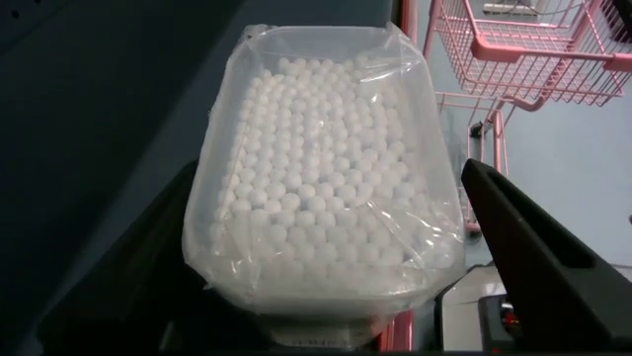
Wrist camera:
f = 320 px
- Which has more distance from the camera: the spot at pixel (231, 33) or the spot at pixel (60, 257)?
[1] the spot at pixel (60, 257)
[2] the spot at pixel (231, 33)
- [2]
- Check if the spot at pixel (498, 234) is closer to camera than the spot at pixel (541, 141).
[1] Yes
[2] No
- [1]
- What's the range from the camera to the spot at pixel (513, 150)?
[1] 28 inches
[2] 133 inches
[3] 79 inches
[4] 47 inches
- [4]
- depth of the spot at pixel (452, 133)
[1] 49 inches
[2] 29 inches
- [1]
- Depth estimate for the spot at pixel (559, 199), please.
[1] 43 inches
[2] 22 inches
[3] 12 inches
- [1]
